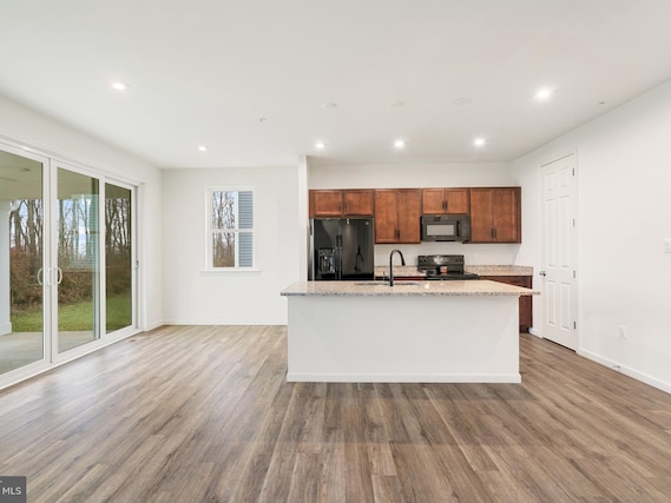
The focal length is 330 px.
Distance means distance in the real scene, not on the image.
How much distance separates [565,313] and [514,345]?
1609 mm

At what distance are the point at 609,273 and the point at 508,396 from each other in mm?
1814

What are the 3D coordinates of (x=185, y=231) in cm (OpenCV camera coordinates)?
(-257, -34, 561)

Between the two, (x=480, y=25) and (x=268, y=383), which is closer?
(x=480, y=25)

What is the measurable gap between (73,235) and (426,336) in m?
4.19

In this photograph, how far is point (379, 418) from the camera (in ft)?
8.07

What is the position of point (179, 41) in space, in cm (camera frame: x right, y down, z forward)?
(-104, -140, 219)

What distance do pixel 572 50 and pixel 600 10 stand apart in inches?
15.9

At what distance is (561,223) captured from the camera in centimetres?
430

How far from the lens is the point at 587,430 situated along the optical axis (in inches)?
91.2

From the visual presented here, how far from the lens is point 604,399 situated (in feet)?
9.15

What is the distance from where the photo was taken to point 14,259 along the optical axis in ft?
10.3

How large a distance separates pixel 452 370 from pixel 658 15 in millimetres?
2885

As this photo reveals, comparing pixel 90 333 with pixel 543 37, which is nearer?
pixel 543 37

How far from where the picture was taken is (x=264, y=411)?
2550 millimetres

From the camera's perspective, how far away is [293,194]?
220 inches

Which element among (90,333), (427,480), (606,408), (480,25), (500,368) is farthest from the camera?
(90,333)

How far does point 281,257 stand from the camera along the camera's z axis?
5.58m

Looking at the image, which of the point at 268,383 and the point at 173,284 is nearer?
the point at 268,383

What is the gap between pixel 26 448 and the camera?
6.65 feet

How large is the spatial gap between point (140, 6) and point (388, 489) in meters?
2.96

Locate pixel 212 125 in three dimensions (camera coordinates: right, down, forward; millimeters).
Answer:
(-1377, -1411, 3685)

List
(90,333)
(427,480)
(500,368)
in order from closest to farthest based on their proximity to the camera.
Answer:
(427,480) < (500,368) < (90,333)
